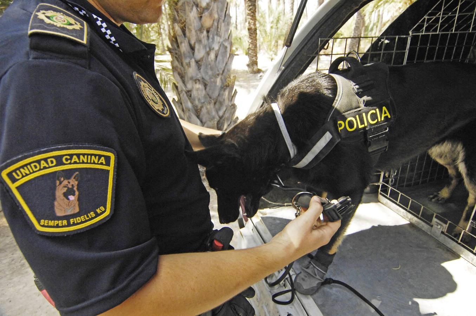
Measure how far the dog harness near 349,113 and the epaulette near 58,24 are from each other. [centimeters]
61.3 centimeters
